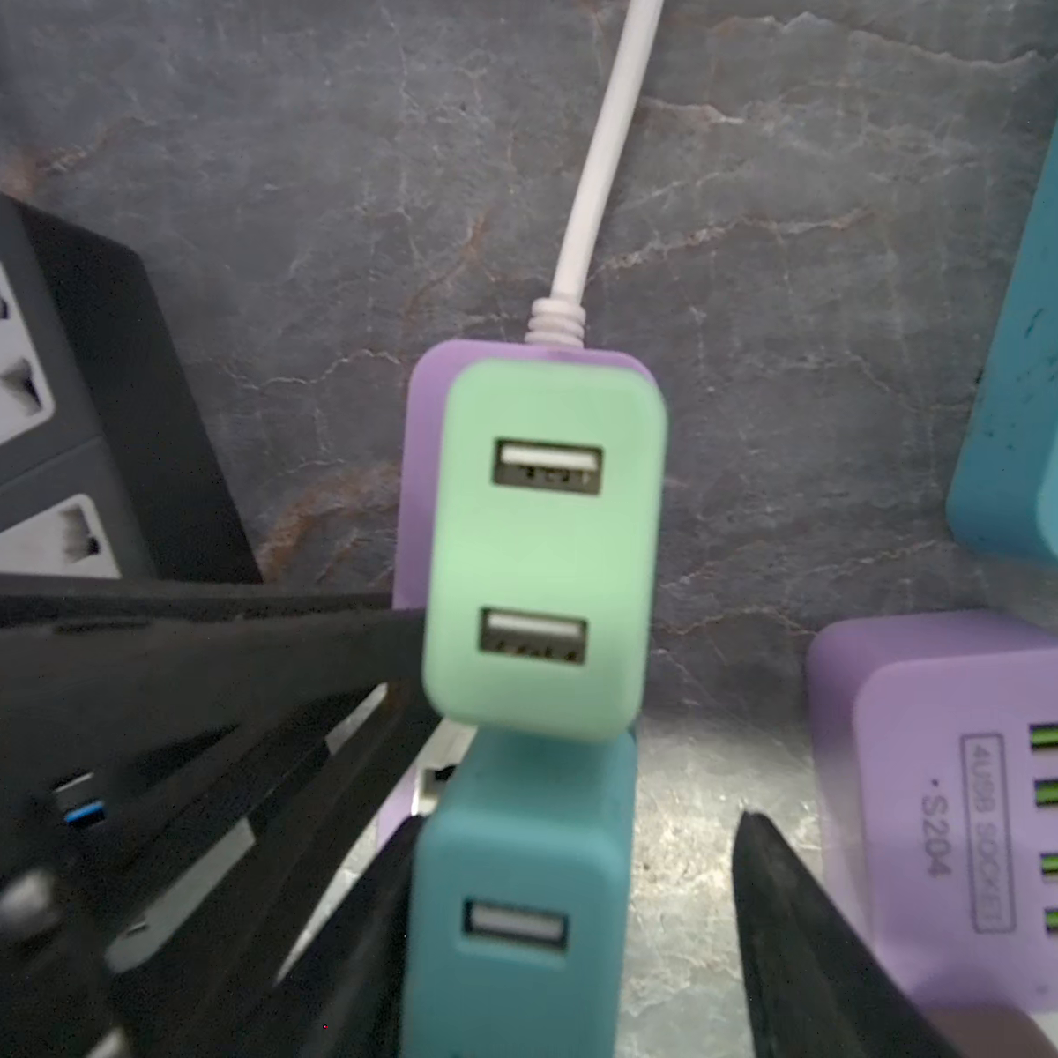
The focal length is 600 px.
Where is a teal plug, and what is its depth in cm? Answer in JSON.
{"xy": [520, 915], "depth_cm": 7.0}
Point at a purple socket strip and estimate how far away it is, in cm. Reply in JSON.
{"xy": [419, 477], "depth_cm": 11.0}
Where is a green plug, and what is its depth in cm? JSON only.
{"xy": [545, 549], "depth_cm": 7.5}
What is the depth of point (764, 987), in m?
0.080
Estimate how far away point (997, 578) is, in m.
0.134
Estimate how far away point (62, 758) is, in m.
0.061
